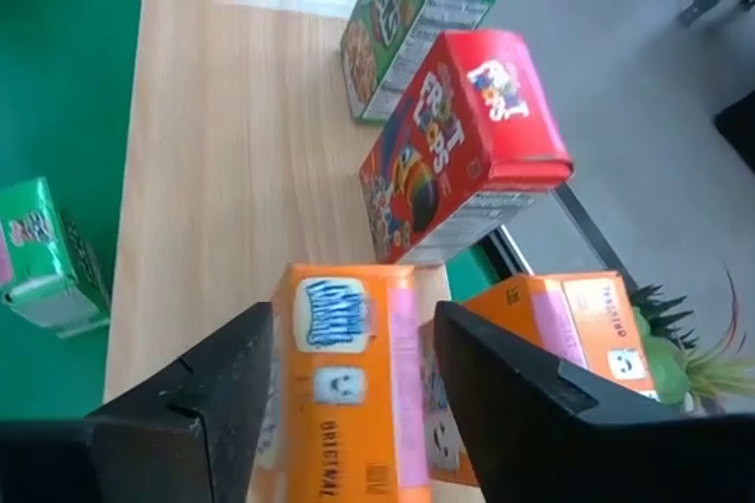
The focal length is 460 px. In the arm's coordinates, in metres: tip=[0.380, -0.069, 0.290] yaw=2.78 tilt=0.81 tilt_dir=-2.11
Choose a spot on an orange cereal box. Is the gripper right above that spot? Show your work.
Orange cereal box: at (344, 377)
Where the gripper would land: (345, 345)
Offset right in the picture ≈ 0.000 m
Offset up in the picture ≈ -0.009 m
Picture right, in the arm's axes = (cos(yaw), sin(yaw)) = (cos(2.78), sin(2.78)) = (-0.935, 0.354)
Picture up, in the arm's axes = (-sin(yaw), cos(yaw)) = (-0.354, -0.935)
Move = offset right × picture right + offset up × picture up = 0.000 × (-0.935, 0.354) + (-0.009) × (-0.354, -0.935) = (0.003, 0.008) m
New position = tip + move = (0.380, -0.069) + (0.003, 0.008) = (0.383, -0.061) m
Length of the move = √(0.003² + 0.008²) = 0.009 m
Lined up (within 0.02 m)? 0.009 < 0.02, so yes
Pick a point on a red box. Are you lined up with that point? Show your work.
Red box: at (464, 133)
Where the gripper would land: (345, 345)
Offset right in the picture ≈ 0.055 m
Offset up in the picture ≈ 0.091 m
Picture right, in the arm's axes = (cos(yaw), sin(yaw)) = (cos(2.78), sin(2.78)) = (-0.935, 0.354)
Picture up, in the arm's axes = (-sin(yaw), cos(yaw)) = (-0.354, -0.935)
Move = offset right × picture right + offset up × picture up = 0.055 × (-0.935, 0.354) + 0.091 × (-0.354, -0.935) = (-0.084, -0.066) m
New position = tip + move = (0.380, -0.069) + (-0.084, -0.066) = (0.296, -0.135) m
Length of the move = √((-0.084)² + (-0.066)²) = 0.107 m
Lined up (within 0.02 m)? 0.107 ≥ 0.02, so no
